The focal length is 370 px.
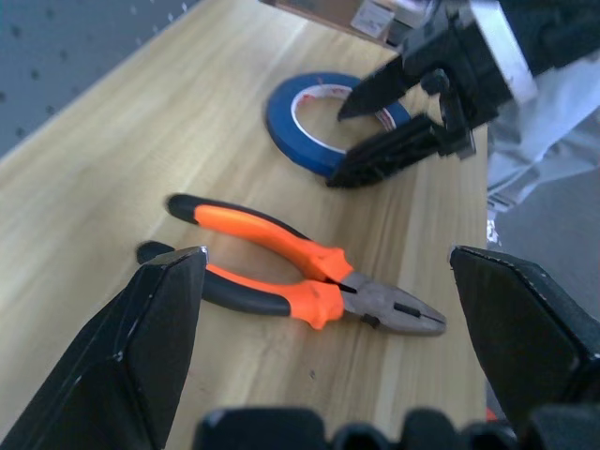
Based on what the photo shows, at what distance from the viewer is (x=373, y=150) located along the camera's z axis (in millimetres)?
210

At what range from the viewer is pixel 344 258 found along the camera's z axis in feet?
0.64

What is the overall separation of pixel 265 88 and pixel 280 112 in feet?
0.13

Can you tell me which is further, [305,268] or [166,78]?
[166,78]

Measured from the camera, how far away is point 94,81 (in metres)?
0.26

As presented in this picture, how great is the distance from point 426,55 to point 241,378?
186mm

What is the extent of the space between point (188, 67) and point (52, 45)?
99 mm

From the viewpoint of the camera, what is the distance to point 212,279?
17.7 cm

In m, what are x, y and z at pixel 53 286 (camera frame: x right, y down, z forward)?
(-0.119, 0.029, 0.177)

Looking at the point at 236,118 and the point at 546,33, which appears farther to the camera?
the point at 236,118

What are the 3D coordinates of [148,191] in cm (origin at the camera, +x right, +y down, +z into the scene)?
(-8.9, -2.1, 21.8)

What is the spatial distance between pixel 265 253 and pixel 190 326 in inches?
4.62

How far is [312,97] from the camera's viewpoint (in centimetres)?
29.9

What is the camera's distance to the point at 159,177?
0.23 metres

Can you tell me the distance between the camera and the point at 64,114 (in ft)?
0.79

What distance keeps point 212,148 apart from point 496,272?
0.20m

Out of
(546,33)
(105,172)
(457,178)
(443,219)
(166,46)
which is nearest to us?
(546,33)

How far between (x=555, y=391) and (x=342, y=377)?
123mm

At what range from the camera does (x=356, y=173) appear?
22.3 cm

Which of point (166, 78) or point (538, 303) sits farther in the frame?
point (166, 78)

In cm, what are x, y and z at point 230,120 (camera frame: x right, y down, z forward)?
(-5.0, -7.6, 26.6)

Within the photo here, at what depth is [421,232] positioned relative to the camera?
0.23 metres

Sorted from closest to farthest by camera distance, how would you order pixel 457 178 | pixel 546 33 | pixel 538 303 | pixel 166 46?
pixel 538 303
pixel 546 33
pixel 457 178
pixel 166 46
